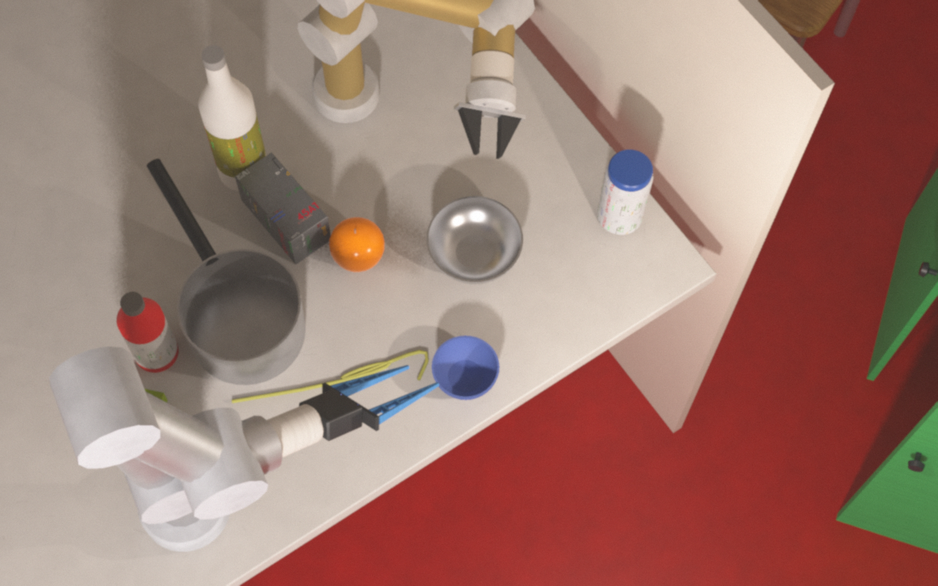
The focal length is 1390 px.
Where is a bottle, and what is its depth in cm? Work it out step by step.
Location: (229, 119)
Edge pixels: (204, 124), (254, 109)
Span in pixels = sqrt((254 - 204)^2 + (124 - 109)^2) = 52 px
Actual span: about 7.3 cm
Depth = focal length * actual span / span in pixels = 1390 * 7.3 / 52 = 195.1 cm
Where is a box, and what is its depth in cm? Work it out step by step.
Location: (283, 208)
Edge pixels: (249, 167), (318, 248)
Span in pixels = sqrt((318 - 249)^2 + (248 - 167)^2) = 106 px
Actual span: about 15.5 cm
Depth = focal length * actual span / span in pixels = 1390 * 15.5 / 106 = 203.3 cm
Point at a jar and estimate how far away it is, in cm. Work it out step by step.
Location: (625, 192)
Edge pixels: (602, 187), (648, 196)
Span in pixels = sqrt((648 - 602)^2 + (196 - 187)^2) = 47 px
Actual span: about 6.5 cm
Depth = focal length * actual span / span in pixels = 1390 * 6.5 / 47 = 192.2 cm
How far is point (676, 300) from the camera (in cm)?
203.5
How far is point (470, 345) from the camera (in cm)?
196.8
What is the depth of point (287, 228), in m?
1.99
